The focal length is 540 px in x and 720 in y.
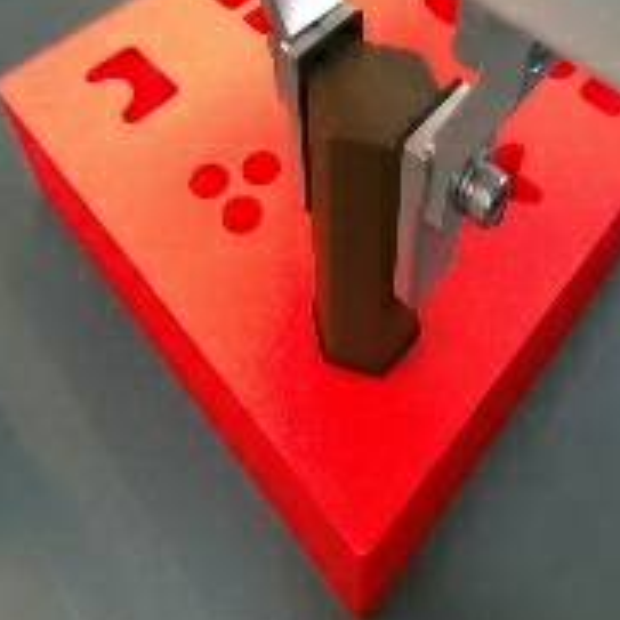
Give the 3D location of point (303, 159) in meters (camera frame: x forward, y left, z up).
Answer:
(0.144, 0.002, 0.030)

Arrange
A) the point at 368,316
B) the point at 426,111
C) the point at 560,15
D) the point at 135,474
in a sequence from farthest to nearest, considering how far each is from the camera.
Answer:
the point at 135,474 > the point at 368,316 > the point at 426,111 > the point at 560,15

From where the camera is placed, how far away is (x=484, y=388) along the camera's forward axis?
159 mm

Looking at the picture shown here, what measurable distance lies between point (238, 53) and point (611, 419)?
200 millimetres

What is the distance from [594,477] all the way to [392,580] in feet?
0.28

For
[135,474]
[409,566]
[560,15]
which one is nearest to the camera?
[560,15]

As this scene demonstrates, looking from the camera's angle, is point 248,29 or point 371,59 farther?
point 248,29

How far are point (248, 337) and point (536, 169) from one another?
121mm

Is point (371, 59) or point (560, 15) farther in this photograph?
point (371, 59)

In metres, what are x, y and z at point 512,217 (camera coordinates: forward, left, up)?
(0.192, -0.074, 0.025)

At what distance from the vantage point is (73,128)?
22.9 cm

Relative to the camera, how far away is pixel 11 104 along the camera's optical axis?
239 millimetres

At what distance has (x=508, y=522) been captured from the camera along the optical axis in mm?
188

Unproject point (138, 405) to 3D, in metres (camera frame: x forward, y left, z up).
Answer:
(0.221, 0.069, -0.029)

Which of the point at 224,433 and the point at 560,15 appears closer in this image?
the point at 560,15

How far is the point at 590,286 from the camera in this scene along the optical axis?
21.6 centimetres

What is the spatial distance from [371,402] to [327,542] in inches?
1.33

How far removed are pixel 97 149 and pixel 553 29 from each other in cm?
19.4

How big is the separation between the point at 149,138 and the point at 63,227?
0.08 meters

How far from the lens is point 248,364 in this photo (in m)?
0.17

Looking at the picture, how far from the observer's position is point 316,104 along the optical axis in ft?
0.41

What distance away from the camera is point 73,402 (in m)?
0.22

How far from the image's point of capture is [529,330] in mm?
168
